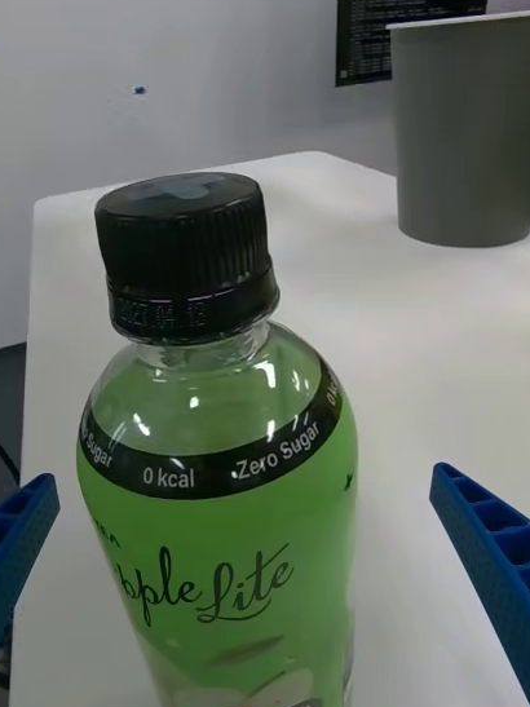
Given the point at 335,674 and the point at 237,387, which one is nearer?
the point at 237,387

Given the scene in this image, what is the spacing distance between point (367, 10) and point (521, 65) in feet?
4.21

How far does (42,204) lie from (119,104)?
926 mm

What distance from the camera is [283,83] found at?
1.82m

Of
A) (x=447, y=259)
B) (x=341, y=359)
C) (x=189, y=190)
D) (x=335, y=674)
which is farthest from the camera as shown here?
(x=447, y=259)

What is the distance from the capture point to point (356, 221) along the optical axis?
688mm

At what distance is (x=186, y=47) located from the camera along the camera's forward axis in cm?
163.2

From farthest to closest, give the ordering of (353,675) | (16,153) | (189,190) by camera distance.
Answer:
(16,153) > (353,675) > (189,190)

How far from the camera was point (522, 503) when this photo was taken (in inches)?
10.97

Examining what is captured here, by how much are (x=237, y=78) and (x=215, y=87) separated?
0.09 meters

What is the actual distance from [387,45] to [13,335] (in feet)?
5.33

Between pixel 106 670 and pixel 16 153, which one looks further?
pixel 16 153

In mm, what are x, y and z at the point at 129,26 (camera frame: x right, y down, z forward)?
(-425, -1033, 1537)

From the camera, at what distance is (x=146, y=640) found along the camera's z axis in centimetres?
11.7

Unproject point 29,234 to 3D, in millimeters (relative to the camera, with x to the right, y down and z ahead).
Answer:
(-813, -411, 1704)

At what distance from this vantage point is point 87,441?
0.10m

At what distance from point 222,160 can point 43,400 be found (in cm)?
165.7

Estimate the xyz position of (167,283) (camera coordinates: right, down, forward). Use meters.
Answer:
(-0.016, -0.011, 0.082)

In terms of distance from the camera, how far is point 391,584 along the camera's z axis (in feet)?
0.80

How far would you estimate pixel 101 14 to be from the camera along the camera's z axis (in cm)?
149.1

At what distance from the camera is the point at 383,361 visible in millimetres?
405

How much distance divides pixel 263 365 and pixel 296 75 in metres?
2.01
